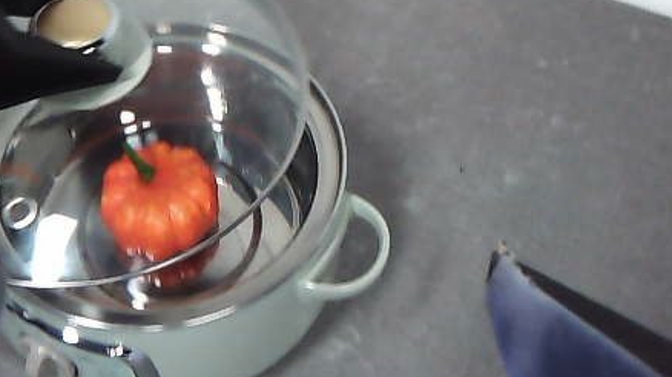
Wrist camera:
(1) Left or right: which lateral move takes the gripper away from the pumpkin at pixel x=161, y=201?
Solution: right
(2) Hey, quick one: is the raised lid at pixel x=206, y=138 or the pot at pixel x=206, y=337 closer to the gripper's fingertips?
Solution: pot
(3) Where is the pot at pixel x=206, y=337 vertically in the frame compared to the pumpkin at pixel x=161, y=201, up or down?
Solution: down
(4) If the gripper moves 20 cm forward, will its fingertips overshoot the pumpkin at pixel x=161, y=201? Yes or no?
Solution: No.
